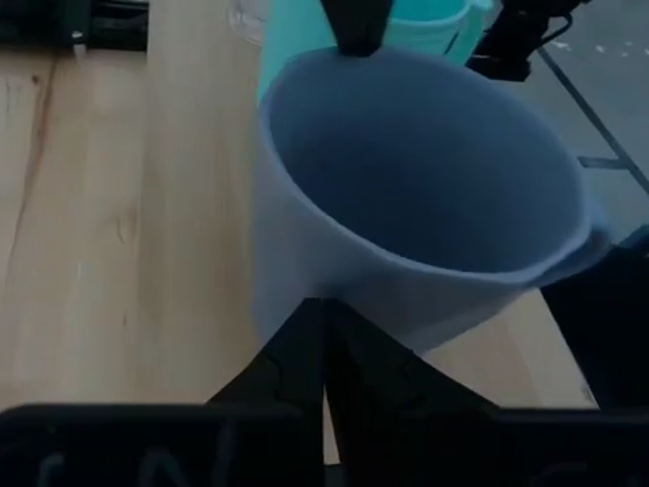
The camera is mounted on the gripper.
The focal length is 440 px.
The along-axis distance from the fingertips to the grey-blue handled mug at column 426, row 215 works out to 2.3 in.
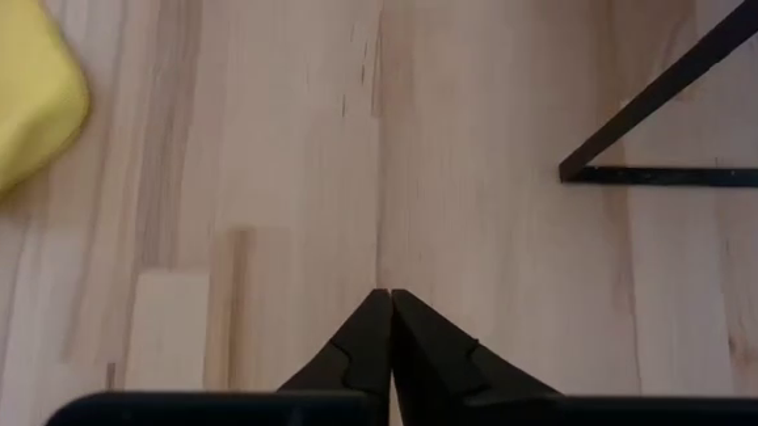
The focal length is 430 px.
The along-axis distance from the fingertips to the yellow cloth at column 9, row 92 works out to 6.0 in.
